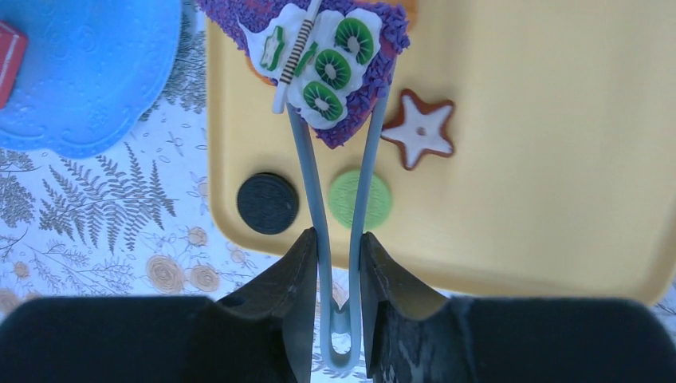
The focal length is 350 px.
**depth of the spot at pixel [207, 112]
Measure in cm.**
24.2 centimeters from the camera.

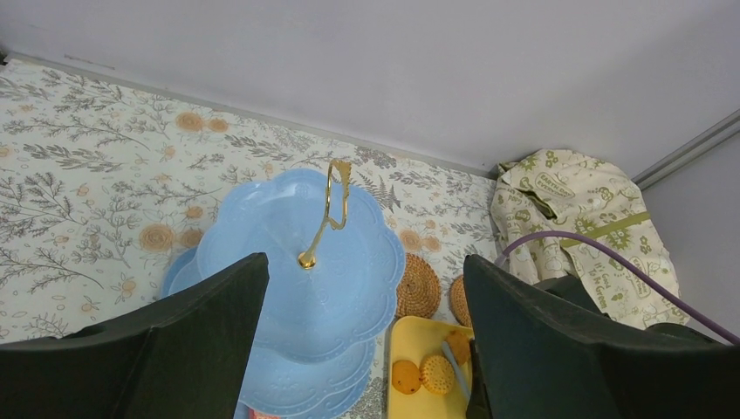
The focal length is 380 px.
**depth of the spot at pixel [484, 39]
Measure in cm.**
54.4 centimeters from the camera.

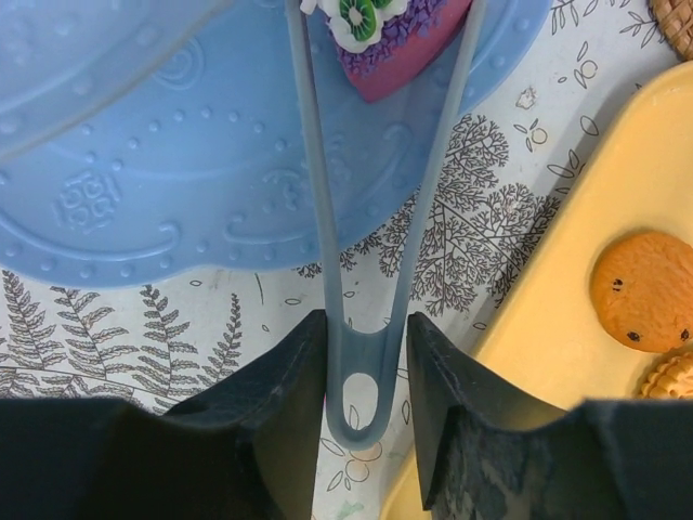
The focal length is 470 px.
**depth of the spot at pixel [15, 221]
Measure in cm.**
16.2 centimeters from the camera.

